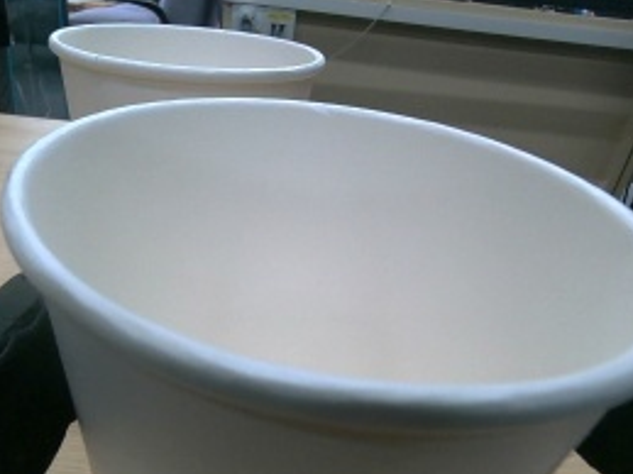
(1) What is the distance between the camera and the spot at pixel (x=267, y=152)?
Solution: 0.094 meters
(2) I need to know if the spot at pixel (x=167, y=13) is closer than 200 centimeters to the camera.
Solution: No
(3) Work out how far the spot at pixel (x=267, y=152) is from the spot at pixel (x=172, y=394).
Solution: 0.060 meters
